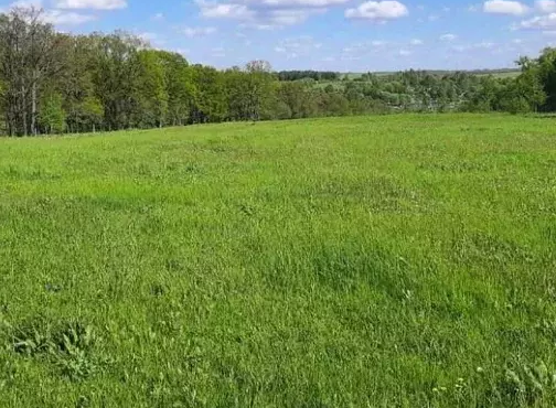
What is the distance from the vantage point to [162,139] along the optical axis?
137ft

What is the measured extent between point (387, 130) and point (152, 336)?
127 feet

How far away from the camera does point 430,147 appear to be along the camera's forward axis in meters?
27.0

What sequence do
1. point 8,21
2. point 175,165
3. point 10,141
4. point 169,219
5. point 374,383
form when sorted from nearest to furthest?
1. point 374,383
2. point 169,219
3. point 175,165
4. point 10,141
5. point 8,21

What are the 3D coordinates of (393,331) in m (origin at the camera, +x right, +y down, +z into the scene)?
(0.99, 1.10, 5.89)

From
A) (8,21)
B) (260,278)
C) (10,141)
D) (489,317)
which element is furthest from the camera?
(8,21)

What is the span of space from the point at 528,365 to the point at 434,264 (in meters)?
2.88

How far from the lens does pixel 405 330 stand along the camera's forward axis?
588cm

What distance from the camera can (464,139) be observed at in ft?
102

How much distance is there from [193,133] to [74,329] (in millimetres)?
44292

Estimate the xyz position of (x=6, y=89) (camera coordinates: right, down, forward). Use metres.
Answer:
(-31.86, -13.41, 79.47)

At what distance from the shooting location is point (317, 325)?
6.07 metres

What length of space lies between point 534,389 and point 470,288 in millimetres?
2355

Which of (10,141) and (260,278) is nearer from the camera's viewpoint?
(260,278)

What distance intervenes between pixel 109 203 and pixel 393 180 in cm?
654

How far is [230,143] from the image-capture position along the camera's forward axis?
33.7m

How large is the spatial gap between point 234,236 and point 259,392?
5.39 m

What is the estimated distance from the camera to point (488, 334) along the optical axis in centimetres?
566

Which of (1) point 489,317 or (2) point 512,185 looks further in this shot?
(2) point 512,185

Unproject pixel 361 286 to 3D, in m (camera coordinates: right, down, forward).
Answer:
(0.88, 0.87, 7.22)

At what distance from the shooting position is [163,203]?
44.5 ft

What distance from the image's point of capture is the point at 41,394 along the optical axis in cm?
487
